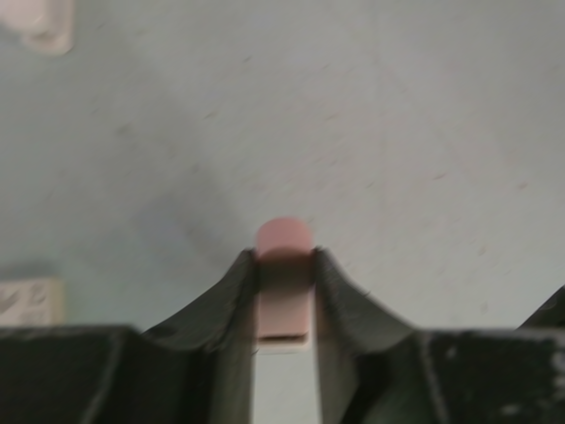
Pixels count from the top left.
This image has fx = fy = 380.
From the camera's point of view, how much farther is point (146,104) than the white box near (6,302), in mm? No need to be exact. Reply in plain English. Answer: The range offset of point (146,104) beyond the white box near (6,302) is 39 mm.
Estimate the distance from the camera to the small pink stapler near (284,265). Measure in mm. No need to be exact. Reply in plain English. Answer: The small pink stapler near (284,265) appears at a camera distance of 139 mm.
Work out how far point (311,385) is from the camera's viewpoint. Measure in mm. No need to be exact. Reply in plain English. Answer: Point (311,385) is at a depth of 239 mm.
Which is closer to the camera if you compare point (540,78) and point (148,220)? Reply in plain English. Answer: Of point (540,78) and point (148,220), the lower depth value goes to point (148,220).
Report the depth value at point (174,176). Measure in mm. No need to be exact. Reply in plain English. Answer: From the viewpoint of this photo, point (174,176) is 250 mm away.
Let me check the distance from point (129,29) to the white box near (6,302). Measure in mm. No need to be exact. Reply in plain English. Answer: From point (129,29) to the white box near (6,302) it is 189 mm.
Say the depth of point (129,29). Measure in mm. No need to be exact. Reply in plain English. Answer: The z-distance from the camera to point (129,29) is 261 mm.
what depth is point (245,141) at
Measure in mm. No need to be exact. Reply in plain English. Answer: The depth at point (245,141) is 257 mm.
